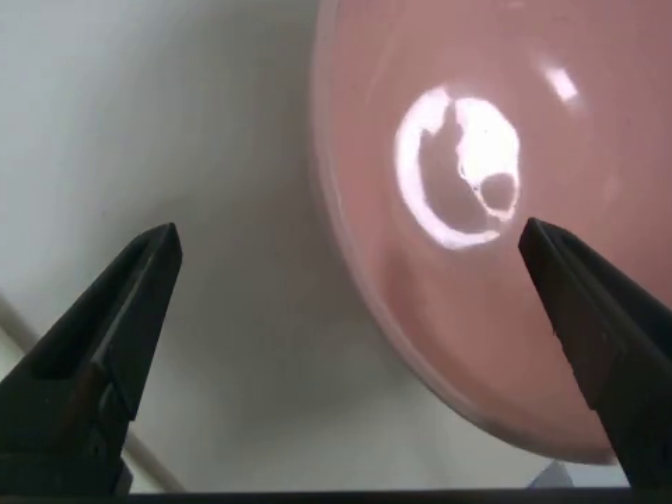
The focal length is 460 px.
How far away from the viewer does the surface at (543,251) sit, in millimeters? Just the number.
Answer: 117
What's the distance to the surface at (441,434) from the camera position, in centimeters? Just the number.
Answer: 18
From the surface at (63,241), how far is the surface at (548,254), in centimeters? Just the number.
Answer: 14
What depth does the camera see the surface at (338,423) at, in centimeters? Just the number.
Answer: 17
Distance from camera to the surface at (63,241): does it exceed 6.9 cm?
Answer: yes
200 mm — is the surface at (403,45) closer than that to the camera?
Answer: yes
